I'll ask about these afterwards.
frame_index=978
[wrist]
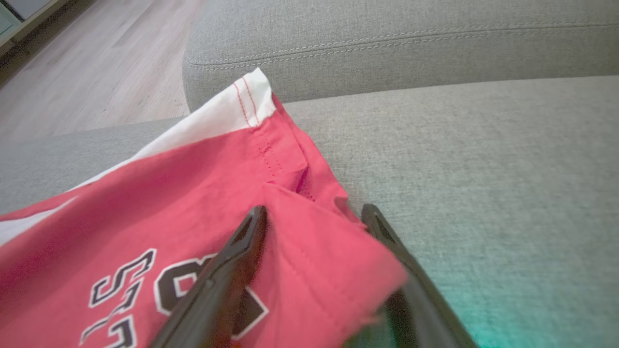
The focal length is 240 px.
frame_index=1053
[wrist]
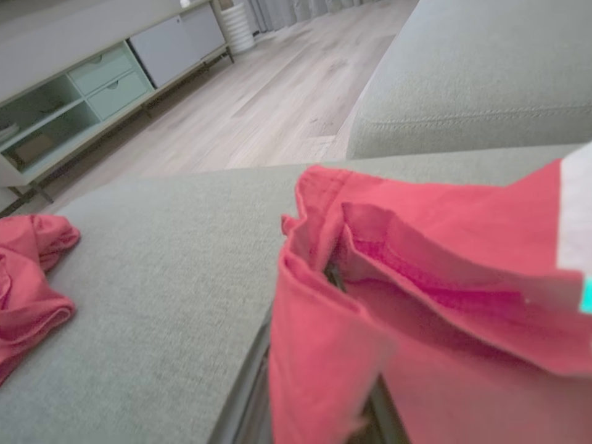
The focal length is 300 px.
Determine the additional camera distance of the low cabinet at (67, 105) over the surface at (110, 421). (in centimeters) 154.8 cm
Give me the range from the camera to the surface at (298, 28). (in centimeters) 304.2 cm
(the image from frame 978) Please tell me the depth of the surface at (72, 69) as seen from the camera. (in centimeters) 115.4 cm
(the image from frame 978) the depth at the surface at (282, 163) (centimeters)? 11.8 cm
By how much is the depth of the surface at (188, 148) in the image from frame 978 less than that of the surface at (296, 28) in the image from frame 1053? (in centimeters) 293.8 cm
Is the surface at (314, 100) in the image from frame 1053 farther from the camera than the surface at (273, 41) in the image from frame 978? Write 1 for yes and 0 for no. 1
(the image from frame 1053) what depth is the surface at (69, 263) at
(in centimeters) 30.1 cm
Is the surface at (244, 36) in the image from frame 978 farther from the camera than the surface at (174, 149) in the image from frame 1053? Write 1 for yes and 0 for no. 0
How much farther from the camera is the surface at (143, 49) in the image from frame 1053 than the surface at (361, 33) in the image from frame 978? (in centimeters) 175.7 cm
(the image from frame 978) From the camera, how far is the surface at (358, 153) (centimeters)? 12.1 cm
